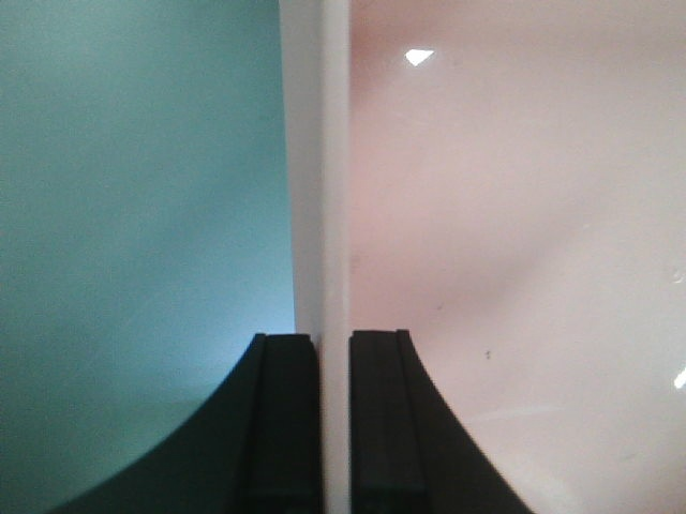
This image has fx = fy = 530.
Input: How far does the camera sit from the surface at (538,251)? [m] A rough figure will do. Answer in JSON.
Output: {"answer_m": 0.21}
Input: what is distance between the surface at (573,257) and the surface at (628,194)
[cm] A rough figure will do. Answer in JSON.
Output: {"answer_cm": 3}
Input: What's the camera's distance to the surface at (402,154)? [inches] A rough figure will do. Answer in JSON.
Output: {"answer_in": 8}
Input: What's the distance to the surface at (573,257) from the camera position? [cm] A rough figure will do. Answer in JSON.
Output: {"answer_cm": 21}
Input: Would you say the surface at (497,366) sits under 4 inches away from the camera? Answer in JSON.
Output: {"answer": false}
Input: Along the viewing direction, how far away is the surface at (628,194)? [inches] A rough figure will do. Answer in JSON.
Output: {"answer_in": 8}
